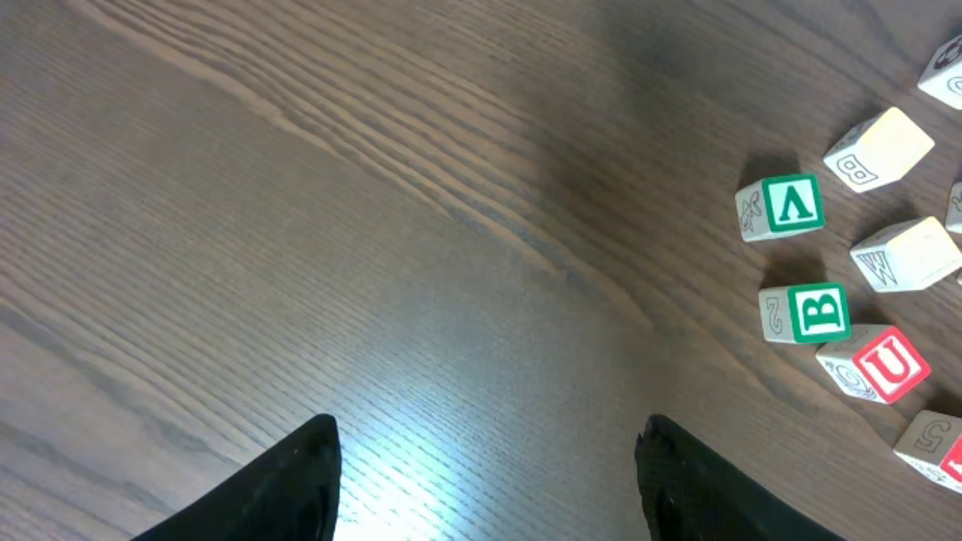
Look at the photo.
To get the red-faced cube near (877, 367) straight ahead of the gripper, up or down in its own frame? down
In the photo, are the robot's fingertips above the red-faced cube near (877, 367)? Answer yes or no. no
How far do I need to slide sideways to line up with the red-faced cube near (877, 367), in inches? right 8.0 in
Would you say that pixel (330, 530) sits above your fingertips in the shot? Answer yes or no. no
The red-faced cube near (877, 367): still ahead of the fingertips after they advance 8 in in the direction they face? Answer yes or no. no
